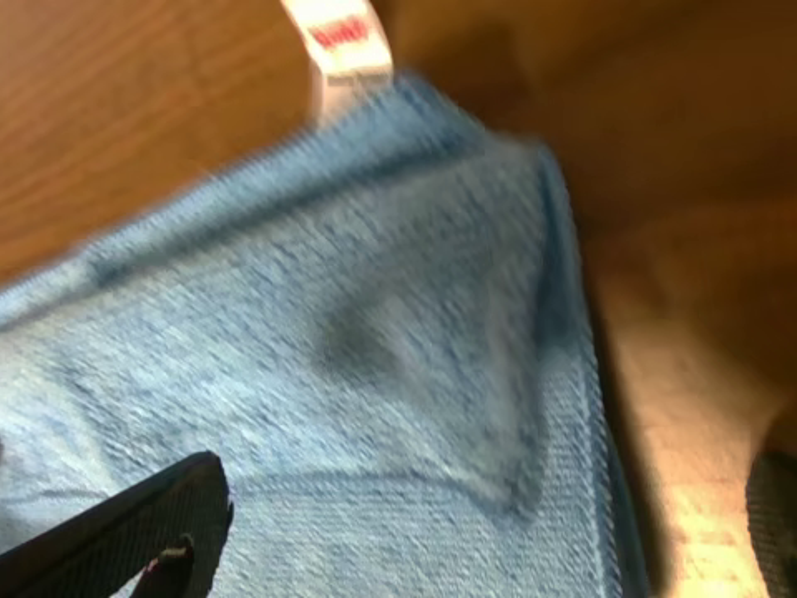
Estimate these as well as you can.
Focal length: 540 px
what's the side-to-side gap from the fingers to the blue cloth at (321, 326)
It comes to 3.8 cm left.
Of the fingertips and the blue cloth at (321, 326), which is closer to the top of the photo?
The blue cloth at (321, 326) is closer to the top edge than the fingertips.
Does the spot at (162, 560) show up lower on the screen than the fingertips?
Yes.
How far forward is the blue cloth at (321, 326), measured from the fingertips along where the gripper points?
Approx. 4.2 cm.
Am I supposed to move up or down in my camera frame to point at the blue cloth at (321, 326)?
Up, toward the blue cloth at (321, 326).
